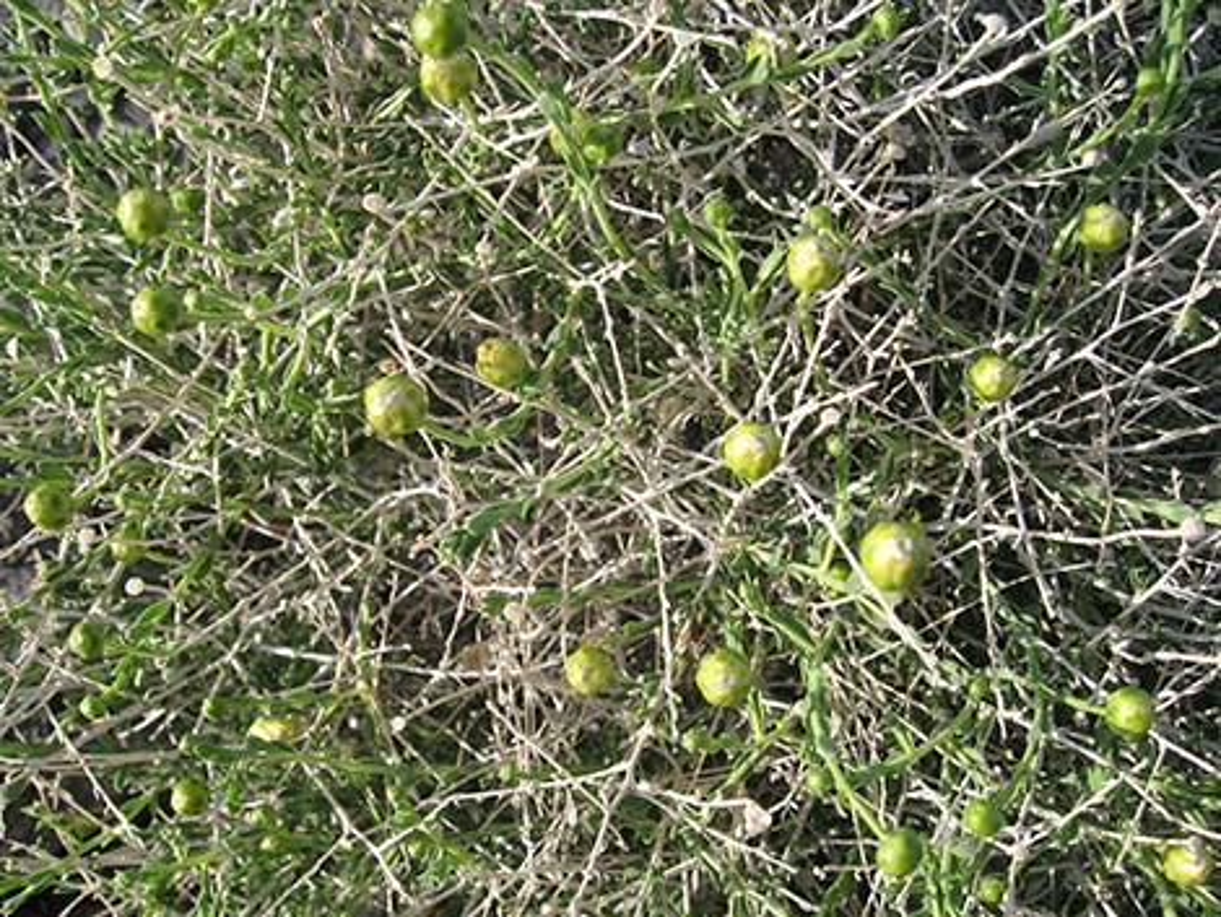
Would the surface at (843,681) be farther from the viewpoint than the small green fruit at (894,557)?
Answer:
yep
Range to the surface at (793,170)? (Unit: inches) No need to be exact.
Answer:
20
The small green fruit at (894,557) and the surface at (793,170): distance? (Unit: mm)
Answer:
146
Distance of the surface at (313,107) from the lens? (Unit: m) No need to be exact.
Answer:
0.50
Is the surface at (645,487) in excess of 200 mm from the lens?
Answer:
yep
